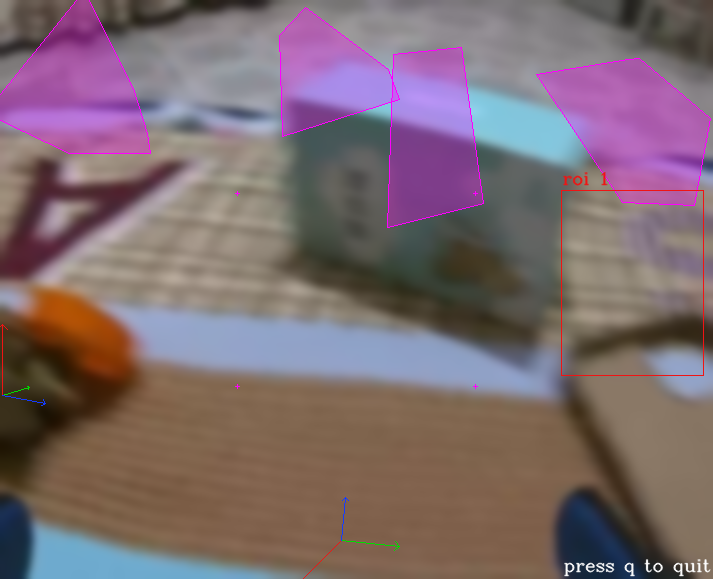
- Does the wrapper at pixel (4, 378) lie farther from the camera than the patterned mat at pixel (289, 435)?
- No.
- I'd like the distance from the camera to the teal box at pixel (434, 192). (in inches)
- Around 8.6 inches.
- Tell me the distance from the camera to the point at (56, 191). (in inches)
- Around 11.7 inches.
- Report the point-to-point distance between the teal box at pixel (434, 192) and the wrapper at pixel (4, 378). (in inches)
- Around 6.0 inches.
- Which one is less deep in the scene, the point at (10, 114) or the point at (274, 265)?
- The point at (274, 265).
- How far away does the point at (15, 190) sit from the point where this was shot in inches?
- Around 11.9 inches.
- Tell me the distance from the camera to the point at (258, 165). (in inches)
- Around 12.3 inches.
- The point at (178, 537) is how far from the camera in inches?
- Around 6.3 inches.
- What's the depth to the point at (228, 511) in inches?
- Around 6.7 inches.
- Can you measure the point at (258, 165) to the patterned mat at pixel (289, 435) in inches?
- Around 6.5 inches.
